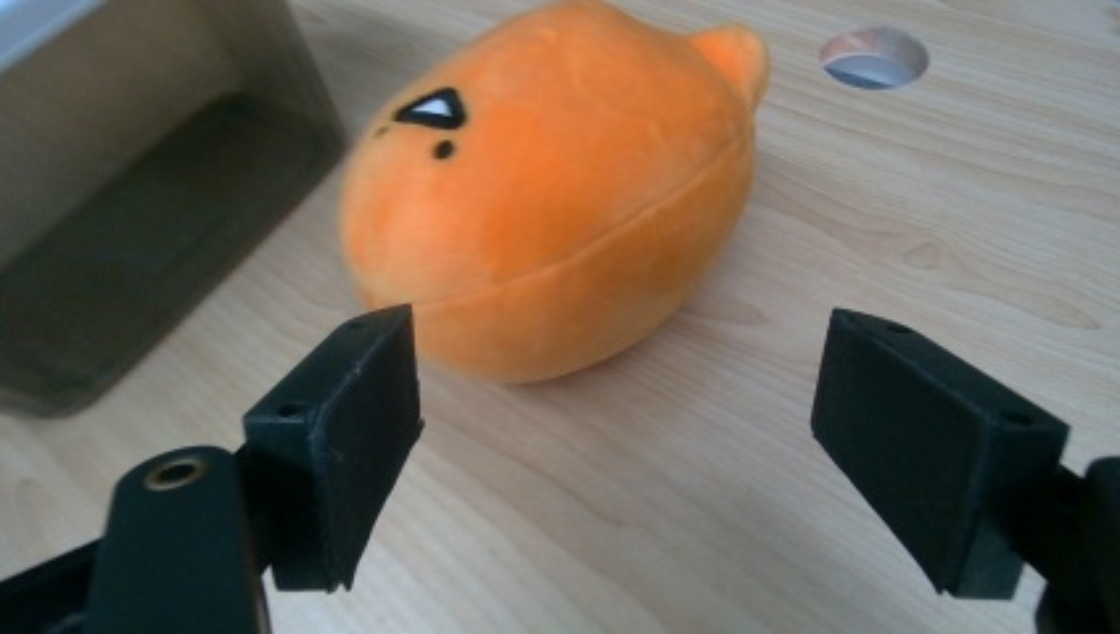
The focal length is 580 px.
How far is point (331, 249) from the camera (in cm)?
27.3
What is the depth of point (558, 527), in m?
0.193
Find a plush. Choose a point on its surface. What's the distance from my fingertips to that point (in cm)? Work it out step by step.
Where the fingertips would meet: at (604, 350), depth ≈ 11.2 cm
Plush: at (556, 199), depth ≈ 14.5 cm
Forward = object depth − fingertip depth = 14.5 − 11.2 = 3.3 cm
Right of the fingertips ≈ -1.0 cm
Down from the fingertips ≈ -3.6 cm
Total distance = √(forward² + right² + down²) = √(3.3² + (-1.0)² + (-3.6)²) = 5.0 cm
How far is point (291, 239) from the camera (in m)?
0.281
